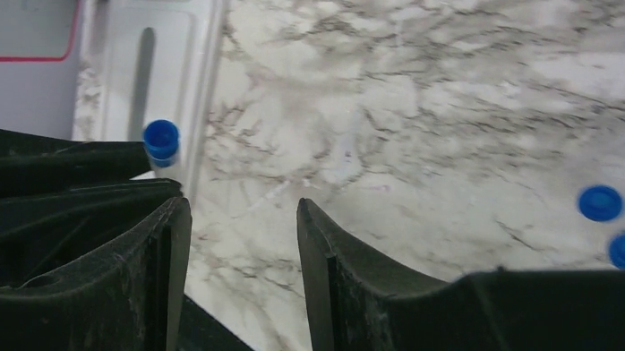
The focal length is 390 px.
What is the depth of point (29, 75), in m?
0.631
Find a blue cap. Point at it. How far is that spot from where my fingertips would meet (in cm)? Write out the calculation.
Where the fingertips would meet: pixel (242, 205), depth ≈ 14.9 cm
Blue cap: pixel (160, 132), depth ≈ 14.3 cm
Ahead = object depth − fingertip depth = 14.3 − 14.9 = -0.6 cm
Right of the fingertips ≈ -3.0 cm
Down from the fingertips ≈ -2.8 cm
Distance = √(ahead² + right² + down²) = √((-0.6)² + (-3.0)² + (-2.8)²) = 4.1 cm
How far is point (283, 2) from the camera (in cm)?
34.4
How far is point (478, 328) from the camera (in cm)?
3.3
